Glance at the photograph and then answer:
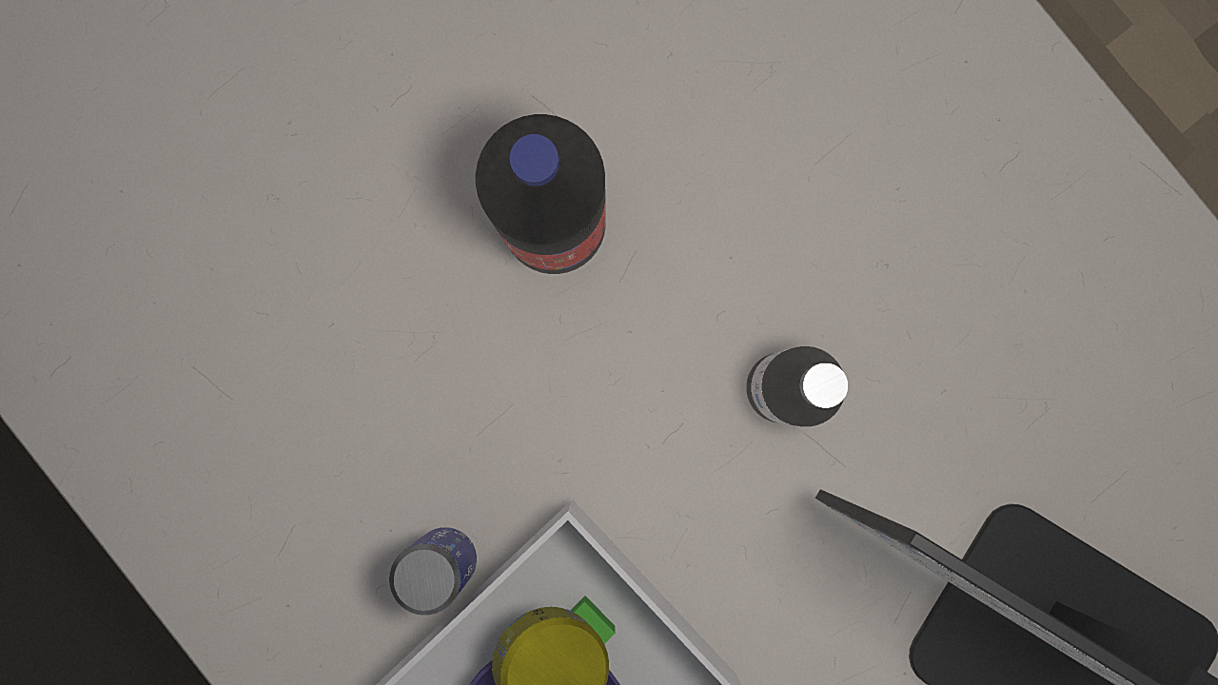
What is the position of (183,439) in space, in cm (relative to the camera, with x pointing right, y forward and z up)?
(-35.9, 114.2, -8.1)

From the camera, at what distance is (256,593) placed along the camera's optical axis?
1137 mm

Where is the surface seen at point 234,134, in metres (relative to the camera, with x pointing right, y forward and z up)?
(-0.318, 1.152, 0.177)

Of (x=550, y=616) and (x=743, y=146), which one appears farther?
(x=743, y=146)

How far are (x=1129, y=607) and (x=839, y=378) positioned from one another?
401mm

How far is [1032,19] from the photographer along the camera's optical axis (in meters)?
1.156

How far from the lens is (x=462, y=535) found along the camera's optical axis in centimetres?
112.3

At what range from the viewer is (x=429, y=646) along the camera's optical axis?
1016 mm

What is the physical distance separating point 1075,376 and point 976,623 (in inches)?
8.82

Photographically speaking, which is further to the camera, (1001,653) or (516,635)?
(1001,653)

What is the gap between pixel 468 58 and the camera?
1155 millimetres

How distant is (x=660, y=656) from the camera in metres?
1.132

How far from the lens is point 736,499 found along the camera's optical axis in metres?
1.140

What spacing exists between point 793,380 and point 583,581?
28.8 cm

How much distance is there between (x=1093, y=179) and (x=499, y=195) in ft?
1.808

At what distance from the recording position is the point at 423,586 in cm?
100.4

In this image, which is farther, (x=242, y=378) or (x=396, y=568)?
(x=242, y=378)
